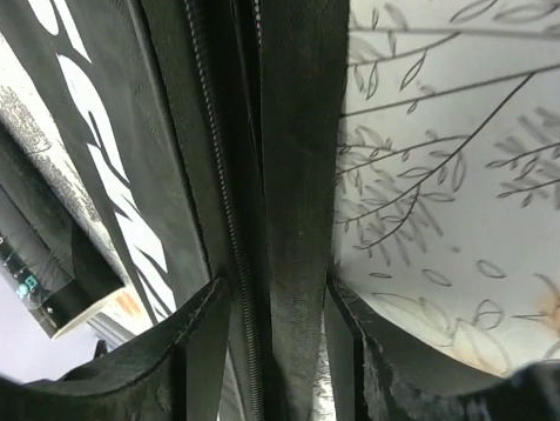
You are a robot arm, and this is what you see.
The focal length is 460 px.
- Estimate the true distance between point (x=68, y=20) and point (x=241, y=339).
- 11.9 centimetres.
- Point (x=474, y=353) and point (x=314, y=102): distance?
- 7.6 centimetres.
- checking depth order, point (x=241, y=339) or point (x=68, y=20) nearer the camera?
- Point (x=68, y=20).
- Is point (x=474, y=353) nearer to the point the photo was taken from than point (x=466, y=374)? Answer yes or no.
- No.
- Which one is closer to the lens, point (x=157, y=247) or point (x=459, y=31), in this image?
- Point (x=459, y=31).
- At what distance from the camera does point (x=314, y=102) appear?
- 10.6 centimetres.
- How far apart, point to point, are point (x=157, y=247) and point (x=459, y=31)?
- 14.2 centimetres.
